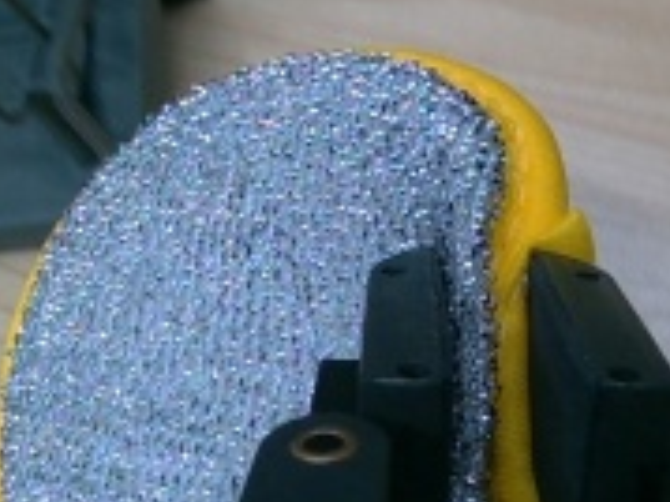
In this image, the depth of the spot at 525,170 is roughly 10.9cm.
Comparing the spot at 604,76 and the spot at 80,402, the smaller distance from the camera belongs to the spot at 80,402.
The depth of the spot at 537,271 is 9.6cm.
